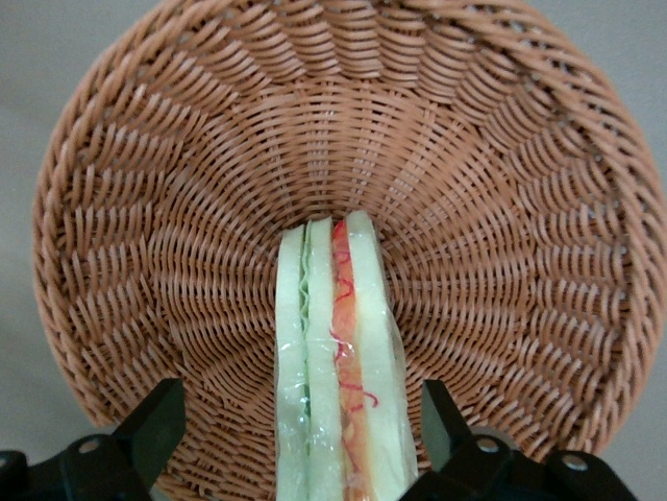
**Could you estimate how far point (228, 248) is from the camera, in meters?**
~0.227 meters

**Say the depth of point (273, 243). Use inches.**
~8.7 inches

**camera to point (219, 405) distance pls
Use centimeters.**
~25.7 centimeters

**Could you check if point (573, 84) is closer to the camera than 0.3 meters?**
yep

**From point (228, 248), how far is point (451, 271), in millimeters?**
~123 millimeters

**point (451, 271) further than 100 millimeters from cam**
yep

